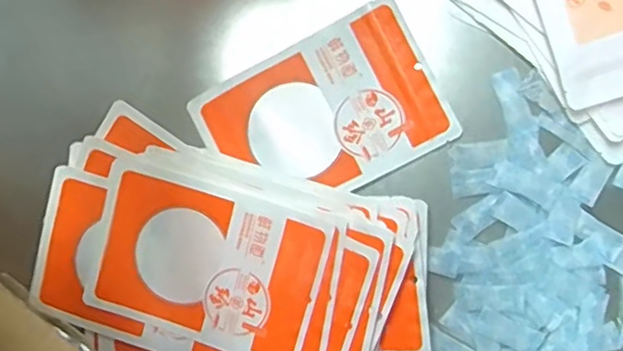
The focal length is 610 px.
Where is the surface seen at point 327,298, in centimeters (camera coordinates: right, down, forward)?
(1.6, 12.3, 60.4)

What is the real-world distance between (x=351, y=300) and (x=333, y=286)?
0.072ft

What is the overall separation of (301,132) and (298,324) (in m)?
0.20

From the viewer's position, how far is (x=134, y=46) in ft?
2.23

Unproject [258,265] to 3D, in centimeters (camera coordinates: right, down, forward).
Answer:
(-5.5, 9.3, 62.5)

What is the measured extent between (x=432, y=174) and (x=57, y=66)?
435mm

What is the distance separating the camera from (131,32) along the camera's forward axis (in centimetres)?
68.1

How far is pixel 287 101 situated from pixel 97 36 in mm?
231

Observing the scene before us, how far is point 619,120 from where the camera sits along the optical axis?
0.58 m

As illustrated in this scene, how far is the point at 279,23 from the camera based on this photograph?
65.1 cm

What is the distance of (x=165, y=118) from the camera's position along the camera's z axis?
2.195 ft

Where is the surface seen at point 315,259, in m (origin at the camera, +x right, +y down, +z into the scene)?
(0.004, 0.084, 0.608)

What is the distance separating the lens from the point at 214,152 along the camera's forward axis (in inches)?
25.46

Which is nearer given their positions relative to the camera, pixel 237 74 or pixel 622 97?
pixel 622 97

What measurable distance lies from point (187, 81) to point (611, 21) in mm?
424

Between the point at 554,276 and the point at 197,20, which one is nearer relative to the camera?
the point at 554,276

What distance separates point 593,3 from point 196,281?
47.3 centimetres

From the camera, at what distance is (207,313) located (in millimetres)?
639

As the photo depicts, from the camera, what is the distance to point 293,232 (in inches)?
24.21

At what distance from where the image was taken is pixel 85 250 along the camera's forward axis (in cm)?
65.4
